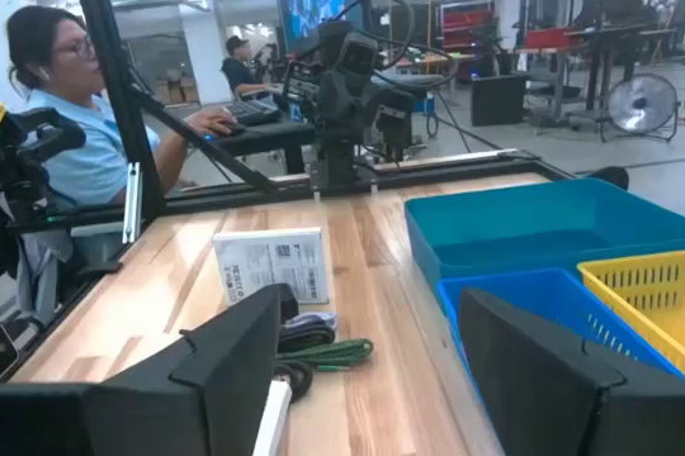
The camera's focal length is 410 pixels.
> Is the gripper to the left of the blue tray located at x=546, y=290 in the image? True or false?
true
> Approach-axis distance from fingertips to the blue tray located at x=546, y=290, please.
22.3 cm
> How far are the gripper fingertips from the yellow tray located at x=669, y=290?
39.0 cm
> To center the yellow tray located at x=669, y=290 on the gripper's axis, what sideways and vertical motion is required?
right by 29.1 cm and down by 12.3 cm
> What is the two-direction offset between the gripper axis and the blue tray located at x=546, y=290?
right by 17.6 cm and down by 12.0 cm
